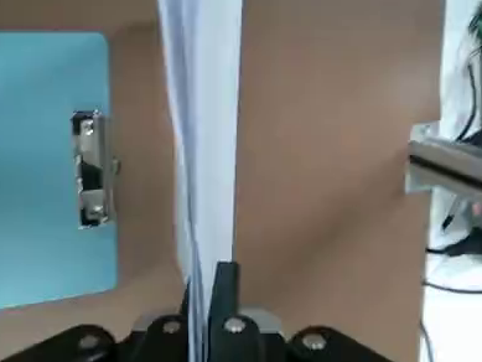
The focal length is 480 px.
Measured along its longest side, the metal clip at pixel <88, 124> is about 96 mm.
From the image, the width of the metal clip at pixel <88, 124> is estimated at 33 mm.
